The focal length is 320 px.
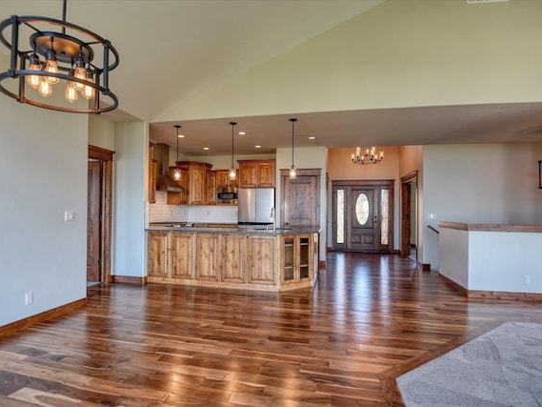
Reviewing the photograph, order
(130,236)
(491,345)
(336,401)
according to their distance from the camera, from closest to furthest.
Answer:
(336,401) → (491,345) → (130,236)

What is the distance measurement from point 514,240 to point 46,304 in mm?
6396

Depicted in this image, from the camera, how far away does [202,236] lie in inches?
208

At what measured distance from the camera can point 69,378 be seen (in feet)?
7.65

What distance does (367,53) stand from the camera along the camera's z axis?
455 cm

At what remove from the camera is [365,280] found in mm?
5831

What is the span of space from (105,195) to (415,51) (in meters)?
5.43

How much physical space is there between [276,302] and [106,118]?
4.09 meters

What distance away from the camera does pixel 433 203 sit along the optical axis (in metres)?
7.11

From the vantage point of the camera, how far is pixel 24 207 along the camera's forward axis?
334 cm

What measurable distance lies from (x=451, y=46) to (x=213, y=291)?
491 centimetres

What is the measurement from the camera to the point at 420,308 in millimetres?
4224

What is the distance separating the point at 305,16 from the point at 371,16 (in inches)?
43.4

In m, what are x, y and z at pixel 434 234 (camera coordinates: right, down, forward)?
(3.64, 0.68, 7.15)

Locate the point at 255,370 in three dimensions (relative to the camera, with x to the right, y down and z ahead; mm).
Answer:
(-123, 1327, 2513)

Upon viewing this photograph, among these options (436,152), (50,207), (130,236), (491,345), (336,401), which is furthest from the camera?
(436,152)

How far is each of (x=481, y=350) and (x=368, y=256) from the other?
6.05m

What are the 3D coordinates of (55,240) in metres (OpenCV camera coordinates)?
(-2.60, 0.45, 3.73)

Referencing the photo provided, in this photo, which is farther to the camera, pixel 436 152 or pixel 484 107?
pixel 436 152

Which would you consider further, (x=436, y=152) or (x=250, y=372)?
(x=436, y=152)

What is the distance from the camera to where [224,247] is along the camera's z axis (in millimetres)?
5210

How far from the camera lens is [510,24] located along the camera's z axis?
4310 millimetres
